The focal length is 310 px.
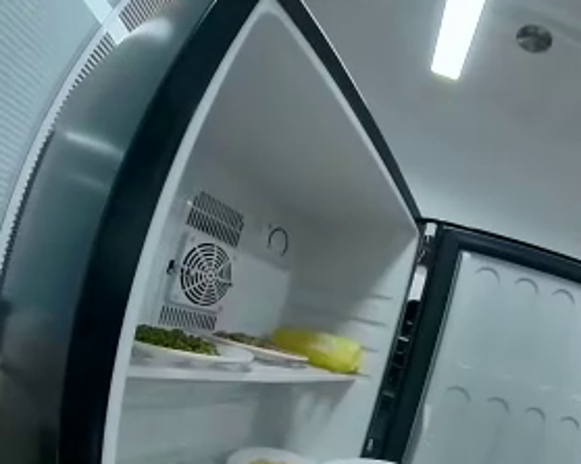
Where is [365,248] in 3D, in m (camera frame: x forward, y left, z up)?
(0.486, -0.115, -0.023)

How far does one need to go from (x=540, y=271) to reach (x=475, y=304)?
114 millimetres

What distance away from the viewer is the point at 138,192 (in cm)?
14.2

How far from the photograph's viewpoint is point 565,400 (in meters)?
0.291

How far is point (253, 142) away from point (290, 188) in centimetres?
9.8

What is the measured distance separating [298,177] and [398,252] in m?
0.184

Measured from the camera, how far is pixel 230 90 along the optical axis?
277 mm

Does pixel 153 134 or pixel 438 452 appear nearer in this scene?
pixel 153 134

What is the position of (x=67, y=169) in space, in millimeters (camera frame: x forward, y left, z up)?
(189, 138, 46)

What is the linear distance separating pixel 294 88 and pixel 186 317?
0.943ft

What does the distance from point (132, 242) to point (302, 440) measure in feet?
1.404

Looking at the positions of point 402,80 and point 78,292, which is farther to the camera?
point 402,80

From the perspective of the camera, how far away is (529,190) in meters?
2.509

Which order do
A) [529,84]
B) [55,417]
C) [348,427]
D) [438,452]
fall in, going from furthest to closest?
[529,84] > [348,427] > [438,452] > [55,417]

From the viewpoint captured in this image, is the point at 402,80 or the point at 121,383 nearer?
the point at 121,383

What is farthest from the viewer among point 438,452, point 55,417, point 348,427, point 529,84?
point 529,84

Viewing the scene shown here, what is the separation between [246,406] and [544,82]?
3523 mm

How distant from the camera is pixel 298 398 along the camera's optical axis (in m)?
0.447

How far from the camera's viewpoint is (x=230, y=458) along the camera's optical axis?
0.348 meters

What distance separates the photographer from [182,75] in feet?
0.516

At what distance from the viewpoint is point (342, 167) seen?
35.3 centimetres

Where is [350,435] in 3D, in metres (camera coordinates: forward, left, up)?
(0.381, -0.082, -0.291)

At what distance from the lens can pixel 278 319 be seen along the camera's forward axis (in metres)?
0.520
